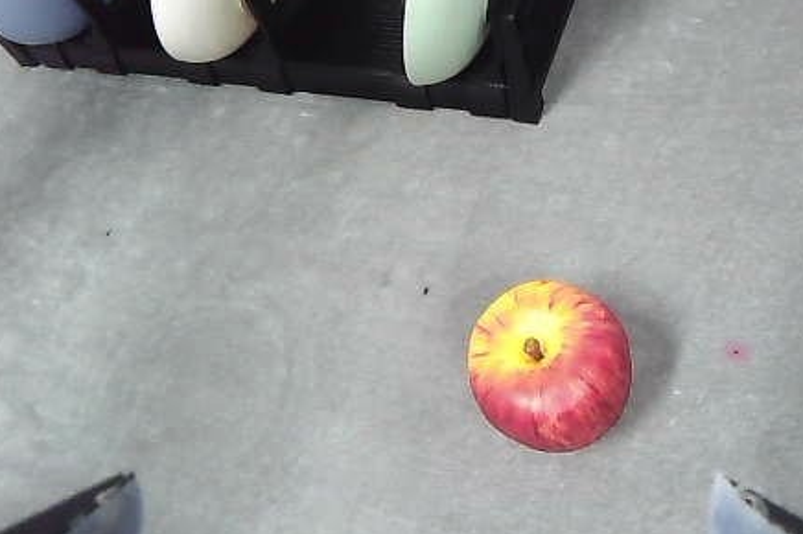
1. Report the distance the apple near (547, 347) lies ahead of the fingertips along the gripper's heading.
Approximately 20.7 cm.
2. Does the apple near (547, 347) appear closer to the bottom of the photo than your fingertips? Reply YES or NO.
NO.
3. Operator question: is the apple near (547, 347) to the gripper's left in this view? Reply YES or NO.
NO.
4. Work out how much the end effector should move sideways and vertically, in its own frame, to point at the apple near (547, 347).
Right 4.3 cm, down 5.8 cm.
